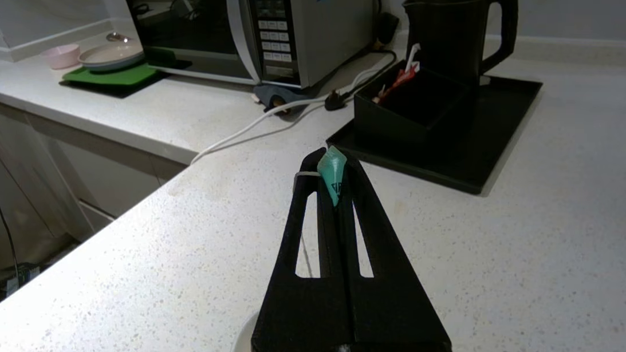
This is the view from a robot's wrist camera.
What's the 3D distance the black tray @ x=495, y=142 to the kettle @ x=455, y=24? 196 mm
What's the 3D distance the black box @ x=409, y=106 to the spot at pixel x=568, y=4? 448 mm
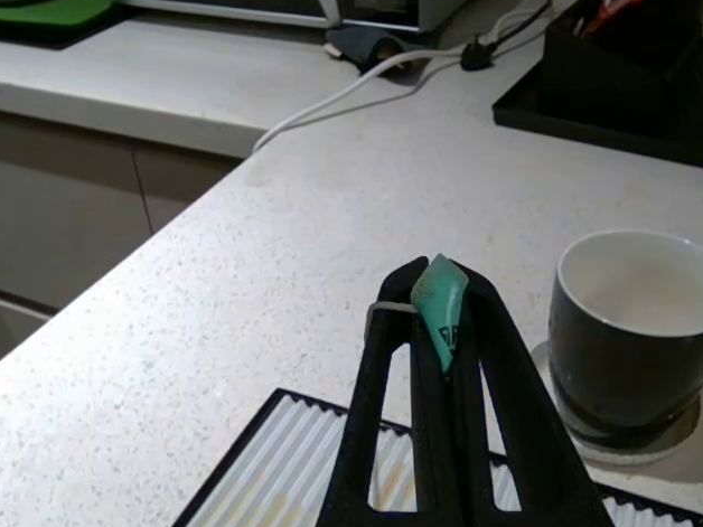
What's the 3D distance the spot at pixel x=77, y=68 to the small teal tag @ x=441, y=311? 916 mm
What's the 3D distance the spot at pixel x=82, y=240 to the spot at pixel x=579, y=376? 827 mm
